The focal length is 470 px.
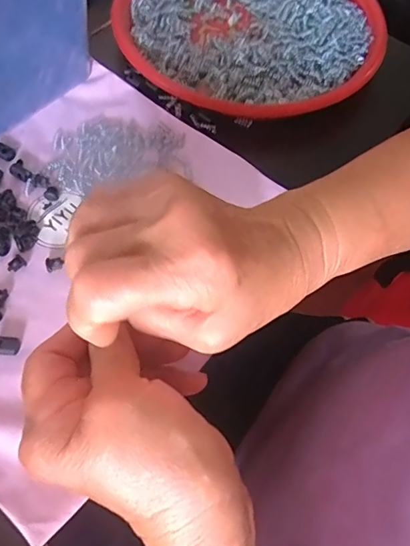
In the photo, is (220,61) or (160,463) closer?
(160,463)

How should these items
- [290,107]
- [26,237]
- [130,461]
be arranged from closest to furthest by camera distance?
[130,461]
[26,237]
[290,107]

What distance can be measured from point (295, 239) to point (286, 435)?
0.695ft

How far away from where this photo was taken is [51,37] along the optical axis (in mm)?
335

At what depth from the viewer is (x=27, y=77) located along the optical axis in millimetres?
339

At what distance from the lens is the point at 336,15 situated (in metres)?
0.406

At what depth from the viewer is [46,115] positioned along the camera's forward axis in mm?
376

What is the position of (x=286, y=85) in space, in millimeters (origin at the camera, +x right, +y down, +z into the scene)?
(70, -161, 391)

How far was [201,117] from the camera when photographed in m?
0.377

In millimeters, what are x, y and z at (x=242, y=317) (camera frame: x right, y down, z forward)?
(17, 19, 209)

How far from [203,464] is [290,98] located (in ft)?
0.943

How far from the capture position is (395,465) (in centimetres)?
24.8

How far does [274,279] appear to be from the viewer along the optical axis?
0.698ft

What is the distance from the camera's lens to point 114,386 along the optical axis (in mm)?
205

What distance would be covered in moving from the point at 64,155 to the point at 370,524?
0.309m

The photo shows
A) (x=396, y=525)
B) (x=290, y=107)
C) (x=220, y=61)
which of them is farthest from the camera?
(x=220, y=61)

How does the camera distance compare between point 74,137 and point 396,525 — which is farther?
point 74,137

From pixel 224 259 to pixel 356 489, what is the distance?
0.165m

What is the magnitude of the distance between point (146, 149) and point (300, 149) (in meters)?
0.143

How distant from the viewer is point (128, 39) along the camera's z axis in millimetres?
386

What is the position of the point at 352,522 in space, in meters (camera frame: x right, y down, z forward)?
(0.077, 0.130, 0.251)

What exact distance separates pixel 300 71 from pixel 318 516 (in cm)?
33.8
